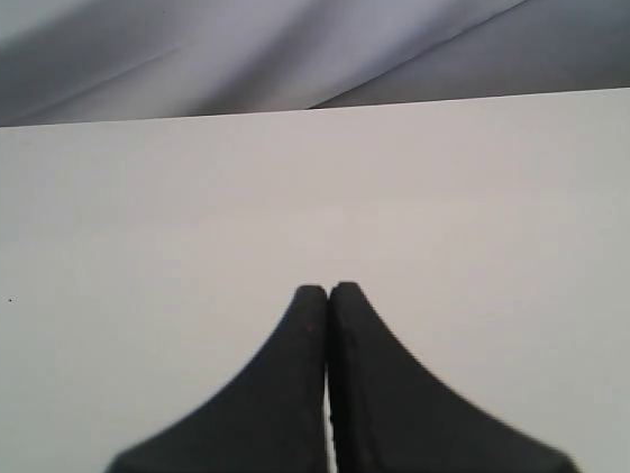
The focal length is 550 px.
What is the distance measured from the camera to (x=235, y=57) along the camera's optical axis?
916 millimetres

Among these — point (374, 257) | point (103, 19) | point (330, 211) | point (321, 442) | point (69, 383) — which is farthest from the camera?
point (103, 19)

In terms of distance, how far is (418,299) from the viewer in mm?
401

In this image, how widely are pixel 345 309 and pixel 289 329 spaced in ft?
0.043

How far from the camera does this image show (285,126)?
2.154 feet

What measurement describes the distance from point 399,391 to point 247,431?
2.2 centimetres

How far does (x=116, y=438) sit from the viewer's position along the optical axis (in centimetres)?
33.1

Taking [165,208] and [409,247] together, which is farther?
[165,208]

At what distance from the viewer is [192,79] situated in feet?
3.076

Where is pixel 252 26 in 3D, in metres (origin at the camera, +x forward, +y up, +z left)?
(0.887, 0.343, 0.103)

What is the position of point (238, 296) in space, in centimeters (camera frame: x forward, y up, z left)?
(41.9, -4.4, 5.7)

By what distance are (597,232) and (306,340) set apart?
1.387ft

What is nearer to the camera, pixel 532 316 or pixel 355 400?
pixel 355 400

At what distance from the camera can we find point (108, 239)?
1.623 ft

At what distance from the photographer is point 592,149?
0.553m

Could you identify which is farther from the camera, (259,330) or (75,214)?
(75,214)

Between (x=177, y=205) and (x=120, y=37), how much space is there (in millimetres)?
503

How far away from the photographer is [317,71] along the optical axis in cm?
93.7

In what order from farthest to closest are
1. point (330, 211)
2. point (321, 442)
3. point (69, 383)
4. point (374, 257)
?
point (330, 211), point (374, 257), point (69, 383), point (321, 442)

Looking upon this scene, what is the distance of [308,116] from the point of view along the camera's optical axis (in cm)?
67.6

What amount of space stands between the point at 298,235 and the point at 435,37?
0.582 meters

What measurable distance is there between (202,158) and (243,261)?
19.7cm

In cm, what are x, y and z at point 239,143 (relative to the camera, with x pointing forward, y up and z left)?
(63.0, 10.7, 8.6)
